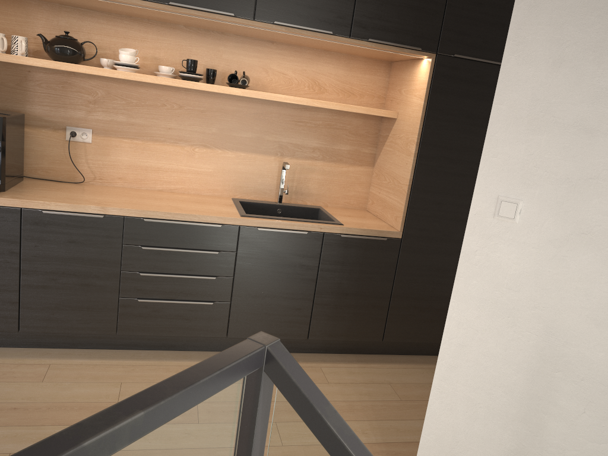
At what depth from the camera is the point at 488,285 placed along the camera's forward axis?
1832 millimetres

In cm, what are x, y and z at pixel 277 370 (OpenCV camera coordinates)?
(-6, 30, 112)

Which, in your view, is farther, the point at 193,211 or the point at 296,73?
the point at 296,73

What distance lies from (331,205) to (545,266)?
2.08m

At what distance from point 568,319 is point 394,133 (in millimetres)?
1941

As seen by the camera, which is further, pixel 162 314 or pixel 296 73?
pixel 296 73

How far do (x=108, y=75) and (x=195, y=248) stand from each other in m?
1.08

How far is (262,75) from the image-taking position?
11.1 feet

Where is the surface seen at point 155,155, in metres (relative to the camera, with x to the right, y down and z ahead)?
(-0.94, -0.46, 3.34)

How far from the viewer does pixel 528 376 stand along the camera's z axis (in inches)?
70.8

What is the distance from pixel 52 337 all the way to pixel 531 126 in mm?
2641

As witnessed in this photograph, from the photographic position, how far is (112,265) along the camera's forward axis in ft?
9.40

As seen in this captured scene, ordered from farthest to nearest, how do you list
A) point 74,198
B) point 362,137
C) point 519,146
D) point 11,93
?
point 362,137, point 11,93, point 74,198, point 519,146

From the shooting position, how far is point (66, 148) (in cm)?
321

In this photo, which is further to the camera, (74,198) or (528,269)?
(74,198)

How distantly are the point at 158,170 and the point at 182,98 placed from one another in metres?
0.48

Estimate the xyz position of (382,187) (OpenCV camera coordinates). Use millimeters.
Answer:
(526, -272, 3523)

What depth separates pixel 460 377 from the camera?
1924mm

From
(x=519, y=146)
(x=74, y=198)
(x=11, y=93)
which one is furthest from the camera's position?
(x=11, y=93)

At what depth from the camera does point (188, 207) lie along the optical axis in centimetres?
304

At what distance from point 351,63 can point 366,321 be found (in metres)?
1.69

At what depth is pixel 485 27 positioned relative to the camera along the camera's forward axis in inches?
119

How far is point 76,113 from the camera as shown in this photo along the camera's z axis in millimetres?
3172
